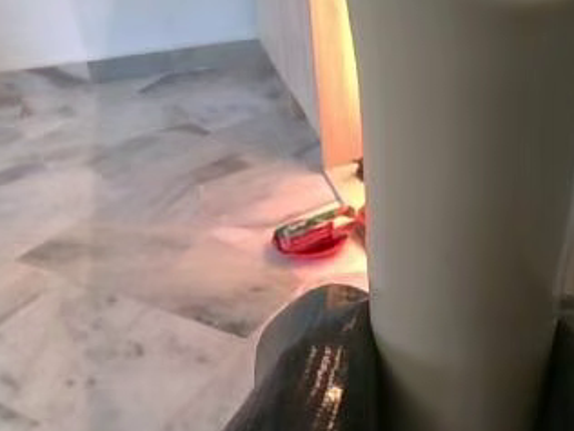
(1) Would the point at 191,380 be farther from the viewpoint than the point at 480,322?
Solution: Yes.
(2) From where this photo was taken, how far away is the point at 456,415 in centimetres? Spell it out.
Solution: Eight centimetres.
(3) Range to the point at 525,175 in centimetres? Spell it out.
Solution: Six centimetres.
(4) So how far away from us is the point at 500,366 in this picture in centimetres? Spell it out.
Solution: Seven centimetres.
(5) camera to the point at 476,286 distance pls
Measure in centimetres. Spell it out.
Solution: Seven centimetres.
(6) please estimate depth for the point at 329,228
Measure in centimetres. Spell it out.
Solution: One hundred fifty-one centimetres.
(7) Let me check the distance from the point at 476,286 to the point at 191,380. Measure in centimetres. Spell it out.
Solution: One hundred twenty centimetres.
